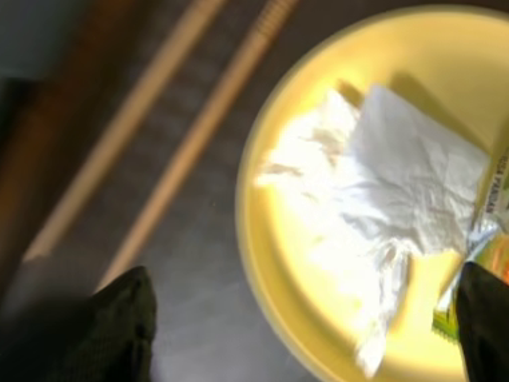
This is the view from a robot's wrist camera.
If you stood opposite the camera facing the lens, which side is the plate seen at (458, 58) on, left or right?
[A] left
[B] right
A
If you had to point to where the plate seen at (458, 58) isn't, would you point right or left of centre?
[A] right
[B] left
B
